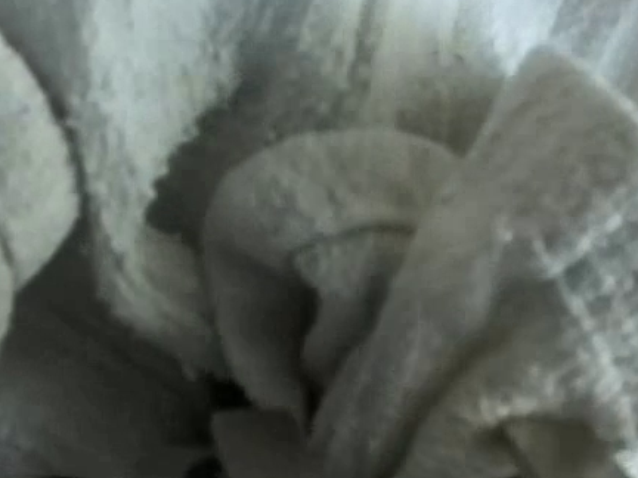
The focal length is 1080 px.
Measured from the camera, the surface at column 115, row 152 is 0.13 m away.
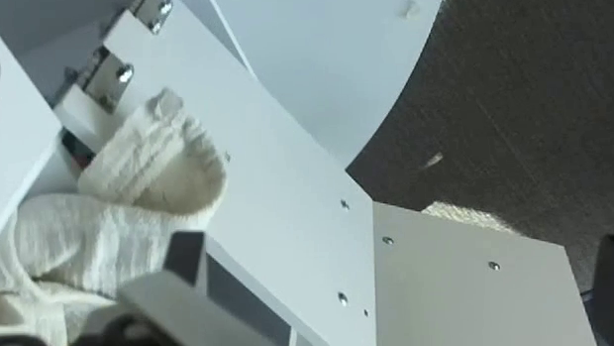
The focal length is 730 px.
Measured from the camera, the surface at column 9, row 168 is 0.30 m away.
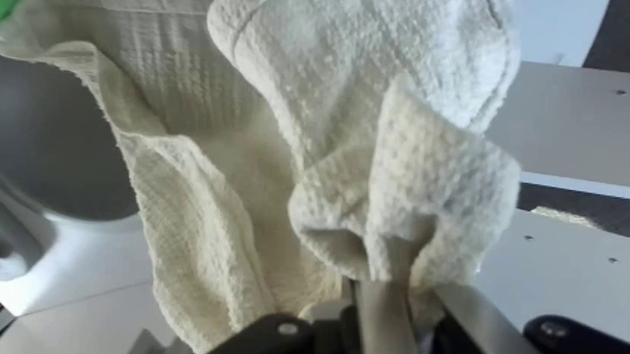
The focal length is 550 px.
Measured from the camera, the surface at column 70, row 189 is 0.34 m away.
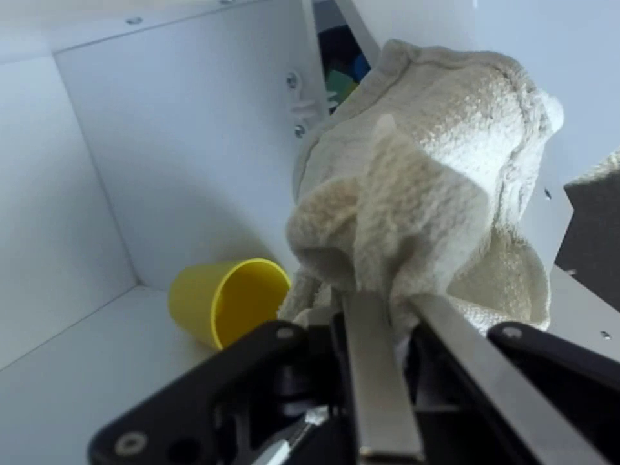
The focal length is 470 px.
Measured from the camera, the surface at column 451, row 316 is 0.12 m away.
